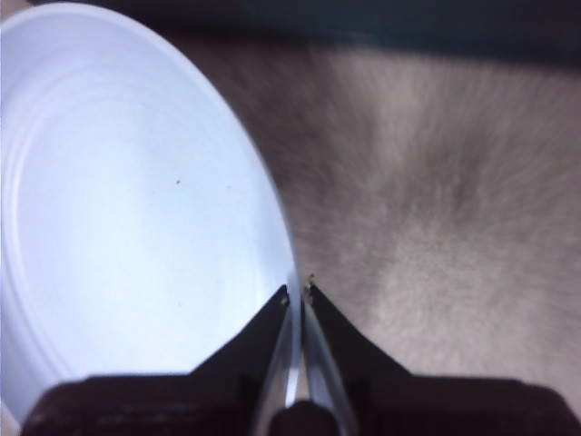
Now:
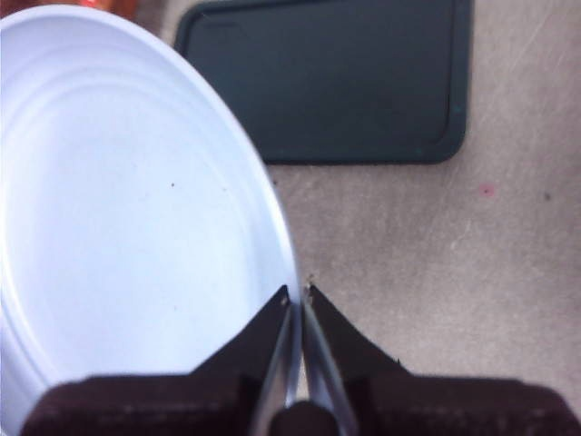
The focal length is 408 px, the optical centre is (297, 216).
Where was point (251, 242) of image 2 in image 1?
moved
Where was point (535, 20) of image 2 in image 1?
out of view
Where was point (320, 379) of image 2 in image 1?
on the gripper
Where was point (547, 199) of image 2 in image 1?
out of view
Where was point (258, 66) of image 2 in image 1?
out of view
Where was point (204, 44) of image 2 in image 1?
out of view
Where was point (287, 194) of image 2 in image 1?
[263, 112]
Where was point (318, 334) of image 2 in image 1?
on the gripper
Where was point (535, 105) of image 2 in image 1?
out of view
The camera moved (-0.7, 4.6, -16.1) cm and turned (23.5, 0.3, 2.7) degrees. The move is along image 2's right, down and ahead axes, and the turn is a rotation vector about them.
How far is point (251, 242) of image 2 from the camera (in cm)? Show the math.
In image 1: it moved, so can't triangulate
Depth ~ 15.1 cm
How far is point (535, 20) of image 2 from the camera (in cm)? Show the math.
In image 1: out of view, so can't triangulate
Depth ~ 30.7 cm
